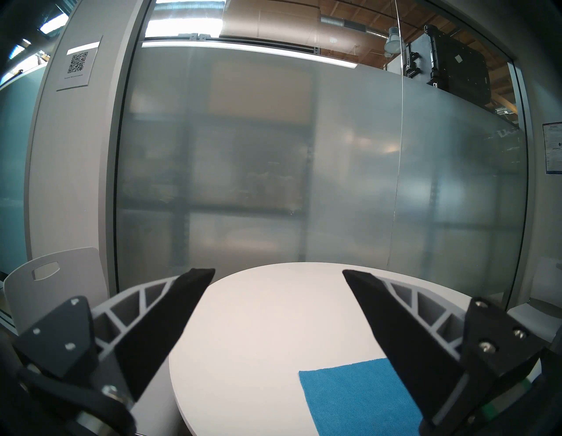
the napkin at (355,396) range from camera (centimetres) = 27.7
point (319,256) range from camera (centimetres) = 106.3
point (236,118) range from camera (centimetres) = 94.1
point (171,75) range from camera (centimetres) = 87.9
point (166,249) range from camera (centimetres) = 97.5
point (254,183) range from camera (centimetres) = 98.6
